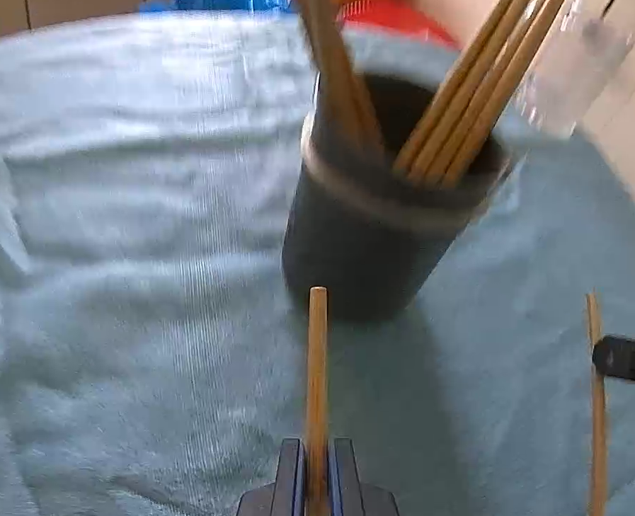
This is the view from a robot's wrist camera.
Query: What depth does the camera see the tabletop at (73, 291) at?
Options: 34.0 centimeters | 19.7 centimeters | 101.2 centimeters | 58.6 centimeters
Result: 19.7 centimeters
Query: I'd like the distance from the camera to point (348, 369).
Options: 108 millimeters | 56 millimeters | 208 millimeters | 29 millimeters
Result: 208 millimeters
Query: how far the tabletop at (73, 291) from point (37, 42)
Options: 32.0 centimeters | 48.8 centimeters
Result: 32.0 centimeters
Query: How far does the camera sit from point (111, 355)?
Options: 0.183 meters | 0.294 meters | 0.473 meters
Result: 0.183 meters
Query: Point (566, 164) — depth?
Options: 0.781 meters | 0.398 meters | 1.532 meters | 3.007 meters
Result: 0.398 meters
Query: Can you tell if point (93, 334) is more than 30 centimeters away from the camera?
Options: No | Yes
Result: No
